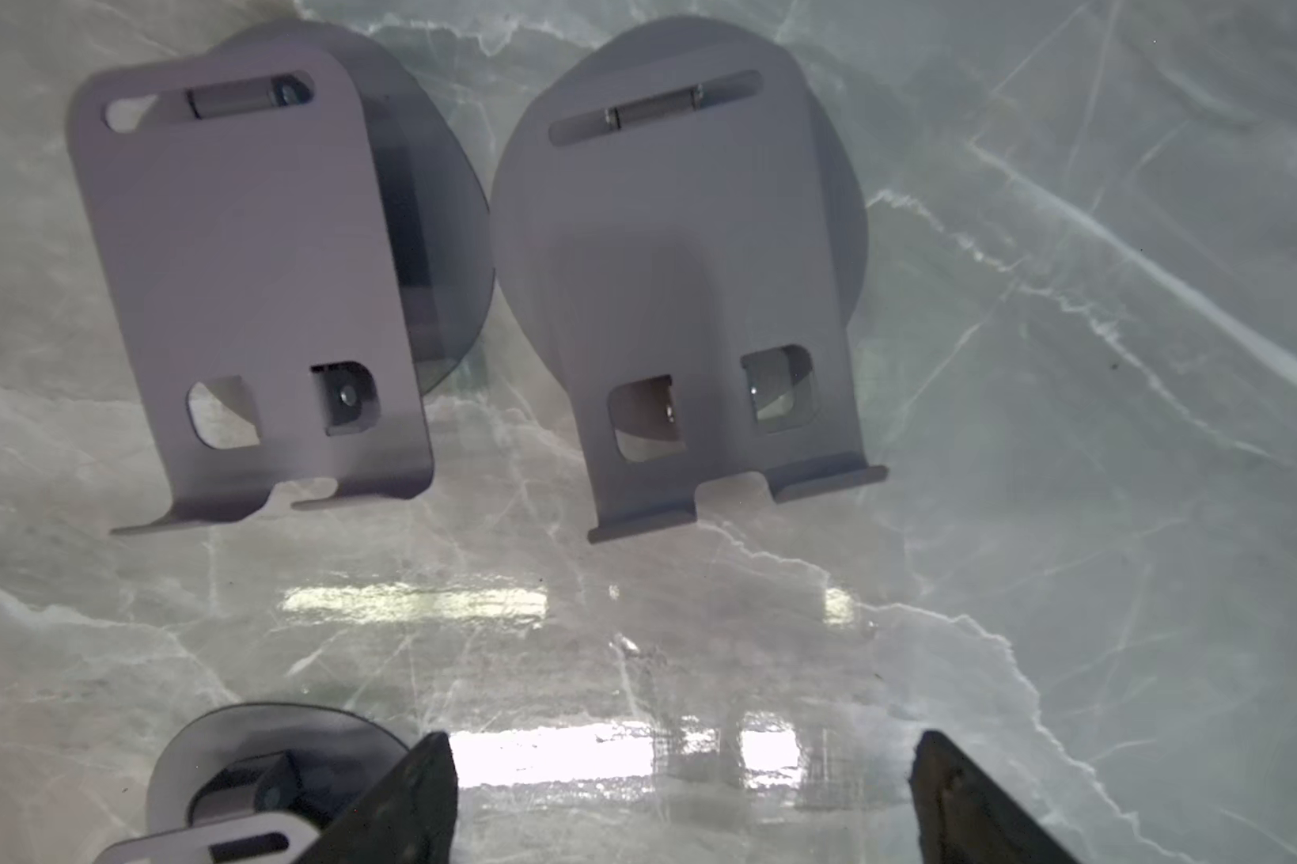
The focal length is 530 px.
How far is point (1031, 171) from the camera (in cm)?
12.4
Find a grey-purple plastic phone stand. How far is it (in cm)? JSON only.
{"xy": [677, 206], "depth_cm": 11.0}
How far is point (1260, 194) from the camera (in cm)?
12.4
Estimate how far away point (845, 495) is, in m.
0.135
